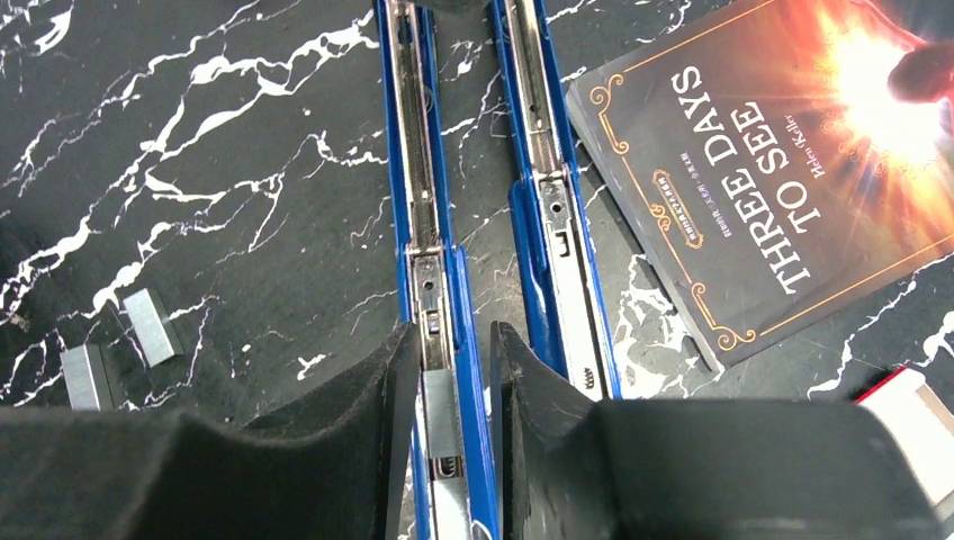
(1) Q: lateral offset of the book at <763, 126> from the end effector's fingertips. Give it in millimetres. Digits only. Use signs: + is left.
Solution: -140
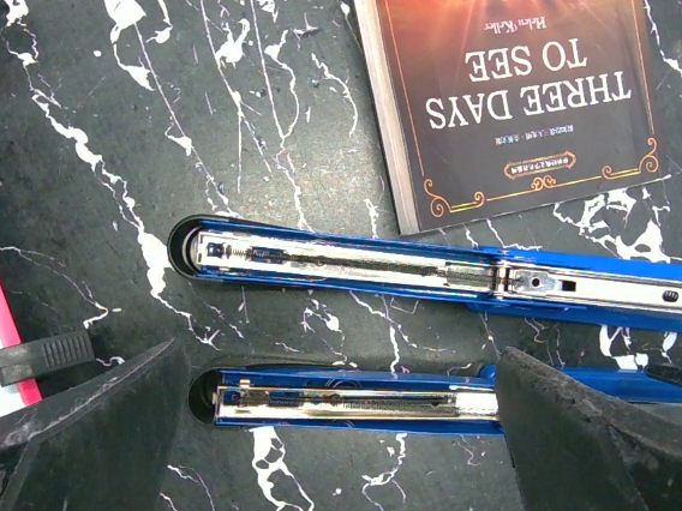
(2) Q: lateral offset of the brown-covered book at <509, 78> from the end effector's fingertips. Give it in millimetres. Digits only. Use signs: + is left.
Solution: -79
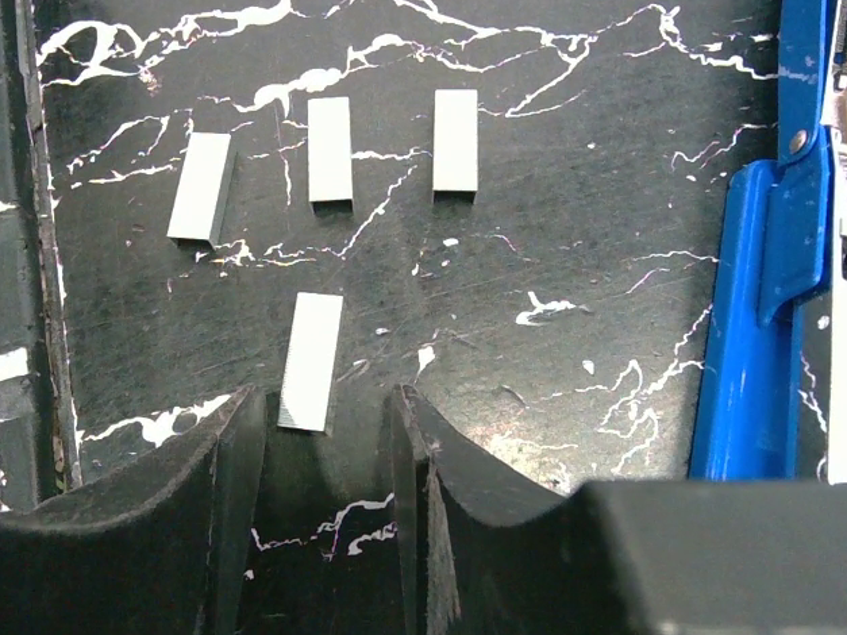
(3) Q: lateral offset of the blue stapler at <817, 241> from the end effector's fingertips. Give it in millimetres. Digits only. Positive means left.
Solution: -111
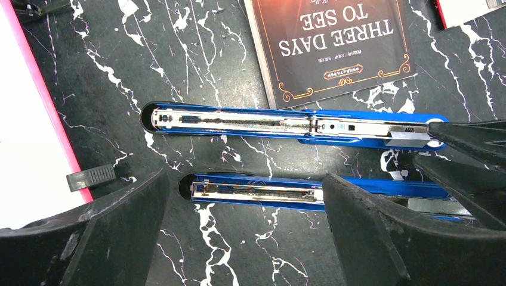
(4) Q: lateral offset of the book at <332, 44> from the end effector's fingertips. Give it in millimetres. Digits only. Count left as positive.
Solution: -78
